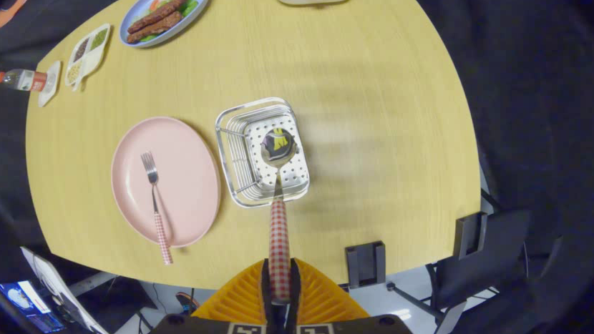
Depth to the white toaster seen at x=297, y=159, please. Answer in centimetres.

no white toaster in this image

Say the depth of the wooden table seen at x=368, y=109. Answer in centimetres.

29.0

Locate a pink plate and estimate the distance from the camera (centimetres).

x=165, y=180, 30.4 cm

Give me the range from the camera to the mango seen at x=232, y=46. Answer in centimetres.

no mango in view

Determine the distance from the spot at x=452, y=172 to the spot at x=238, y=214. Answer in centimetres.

31.7

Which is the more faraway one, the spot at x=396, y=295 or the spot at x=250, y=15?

spot at x=396, y=295

